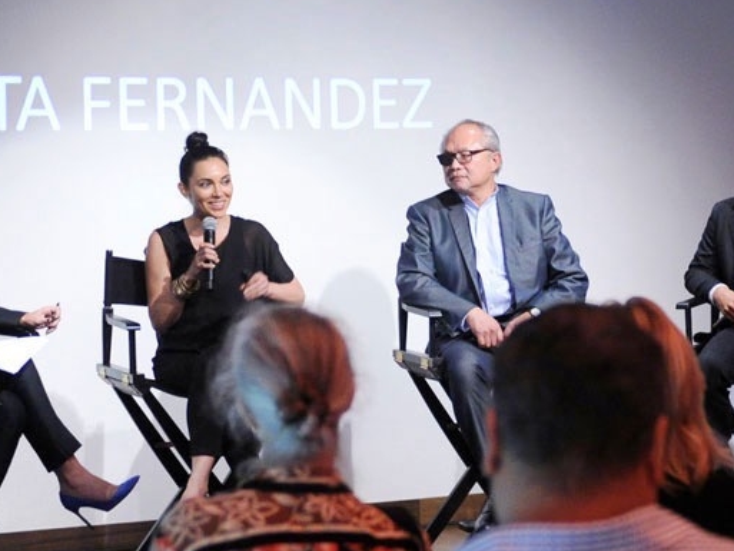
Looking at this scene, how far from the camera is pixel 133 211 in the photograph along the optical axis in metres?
6.44

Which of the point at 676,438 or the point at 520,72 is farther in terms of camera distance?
the point at 520,72

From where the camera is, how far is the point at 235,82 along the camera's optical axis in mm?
6541

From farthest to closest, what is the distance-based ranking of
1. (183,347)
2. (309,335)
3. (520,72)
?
(520,72) > (183,347) > (309,335)

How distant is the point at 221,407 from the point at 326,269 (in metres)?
3.65

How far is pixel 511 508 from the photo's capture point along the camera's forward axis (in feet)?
5.39

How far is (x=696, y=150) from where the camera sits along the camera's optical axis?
7.25 m

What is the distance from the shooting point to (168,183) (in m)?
6.48

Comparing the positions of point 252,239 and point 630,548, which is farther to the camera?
point 252,239

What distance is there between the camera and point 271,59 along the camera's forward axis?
658 centimetres

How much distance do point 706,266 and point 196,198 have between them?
79.4 inches

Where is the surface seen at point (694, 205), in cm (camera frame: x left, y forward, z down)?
(-136, 723, -29)

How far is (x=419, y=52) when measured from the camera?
680cm

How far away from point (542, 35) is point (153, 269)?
6.78 feet

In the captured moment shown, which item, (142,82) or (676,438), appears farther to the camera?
(142,82)

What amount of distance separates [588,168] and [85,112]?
2.04 m

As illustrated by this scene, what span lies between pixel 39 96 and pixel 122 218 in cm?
52

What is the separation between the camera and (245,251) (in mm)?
5938

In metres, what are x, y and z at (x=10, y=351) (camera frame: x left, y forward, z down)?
(1.01, 5.07, 0.22)

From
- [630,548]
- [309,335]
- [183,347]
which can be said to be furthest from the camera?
[183,347]

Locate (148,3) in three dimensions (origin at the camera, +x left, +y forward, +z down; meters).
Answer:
(0.79, 6.43, -0.98)

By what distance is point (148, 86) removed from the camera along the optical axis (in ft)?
21.1

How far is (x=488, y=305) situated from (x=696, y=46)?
1753mm
